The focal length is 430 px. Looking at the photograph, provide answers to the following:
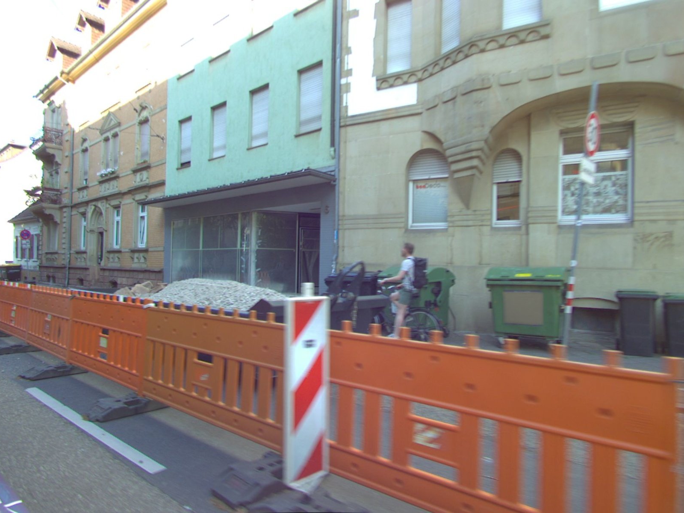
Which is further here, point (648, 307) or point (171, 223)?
point (171, 223)

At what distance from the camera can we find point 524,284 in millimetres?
7576

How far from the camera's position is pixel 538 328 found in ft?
24.4

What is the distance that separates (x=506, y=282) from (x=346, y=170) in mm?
4916

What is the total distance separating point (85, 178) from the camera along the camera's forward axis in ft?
76.5

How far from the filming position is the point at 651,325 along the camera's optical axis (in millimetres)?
7041

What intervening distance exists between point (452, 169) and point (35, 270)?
31.3 meters

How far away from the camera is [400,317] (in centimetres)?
798

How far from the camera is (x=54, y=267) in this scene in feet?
83.2

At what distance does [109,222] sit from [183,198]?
8.68 meters

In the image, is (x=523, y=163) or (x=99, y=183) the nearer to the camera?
(x=523, y=163)

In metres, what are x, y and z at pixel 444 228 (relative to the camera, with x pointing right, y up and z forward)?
(2.36, 0.63, 10.03)

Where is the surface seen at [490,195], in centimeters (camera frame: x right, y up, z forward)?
(315, 127, 928)

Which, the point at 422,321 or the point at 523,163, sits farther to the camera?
the point at 523,163

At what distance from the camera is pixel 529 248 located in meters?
8.92

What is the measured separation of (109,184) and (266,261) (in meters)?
12.1

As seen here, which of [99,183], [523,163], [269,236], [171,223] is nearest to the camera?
[523,163]

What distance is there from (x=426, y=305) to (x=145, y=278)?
555 inches

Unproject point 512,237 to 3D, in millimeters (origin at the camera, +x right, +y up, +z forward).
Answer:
(3506, 391, 9031)

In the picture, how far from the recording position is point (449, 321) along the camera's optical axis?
7268 millimetres

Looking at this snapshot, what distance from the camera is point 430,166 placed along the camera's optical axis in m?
10.2

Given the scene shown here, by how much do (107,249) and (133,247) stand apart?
9.53 feet

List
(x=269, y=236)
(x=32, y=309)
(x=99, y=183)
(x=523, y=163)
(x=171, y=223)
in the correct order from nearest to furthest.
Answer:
(x=32, y=309), (x=523, y=163), (x=269, y=236), (x=171, y=223), (x=99, y=183)
